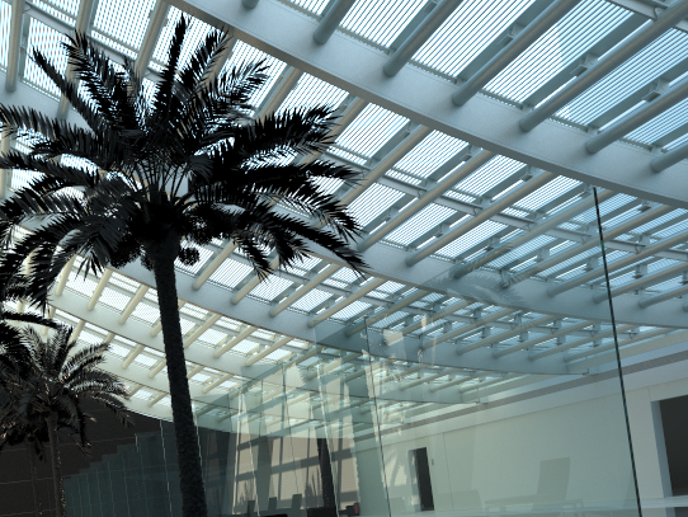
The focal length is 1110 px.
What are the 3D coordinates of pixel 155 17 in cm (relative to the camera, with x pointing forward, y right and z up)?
(1500, -248, 310)

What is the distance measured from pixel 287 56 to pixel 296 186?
157 centimetres

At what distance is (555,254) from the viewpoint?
7.33 meters

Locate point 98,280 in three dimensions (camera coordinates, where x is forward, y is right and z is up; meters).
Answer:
(28.06, -6.24, -0.51)

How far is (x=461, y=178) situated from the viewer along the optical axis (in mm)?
16647

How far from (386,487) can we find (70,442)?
33.9 m

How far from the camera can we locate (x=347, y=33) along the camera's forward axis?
47.8ft

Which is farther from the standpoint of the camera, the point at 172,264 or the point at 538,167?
the point at 538,167

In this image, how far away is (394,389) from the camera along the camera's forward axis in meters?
9.91

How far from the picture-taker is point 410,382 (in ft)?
31.4

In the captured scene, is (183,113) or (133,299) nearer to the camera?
(183,113)

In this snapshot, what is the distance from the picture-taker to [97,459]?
42.0 meters

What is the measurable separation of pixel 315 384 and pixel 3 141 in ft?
38.7

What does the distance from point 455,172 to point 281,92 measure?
2.84 meters

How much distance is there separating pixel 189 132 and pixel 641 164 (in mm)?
6149

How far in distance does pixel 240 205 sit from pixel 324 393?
356 centimetres

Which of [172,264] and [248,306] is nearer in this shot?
[172,264]

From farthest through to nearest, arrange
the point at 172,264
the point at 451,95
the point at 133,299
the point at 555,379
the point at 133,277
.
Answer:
1. the point at 133,299
2. the point at 133,277
3. the point at 451,95
4. the point at 172,264
5. the point at 555,379

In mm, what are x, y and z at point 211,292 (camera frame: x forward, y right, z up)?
(25682, -3059, -779)

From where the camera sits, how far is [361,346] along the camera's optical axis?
10436 millimetres

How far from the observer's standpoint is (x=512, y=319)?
310 inches

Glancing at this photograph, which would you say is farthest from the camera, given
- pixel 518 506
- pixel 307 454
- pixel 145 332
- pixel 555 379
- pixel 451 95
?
pixel 145 332

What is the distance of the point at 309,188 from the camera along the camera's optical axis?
1401 centimetres
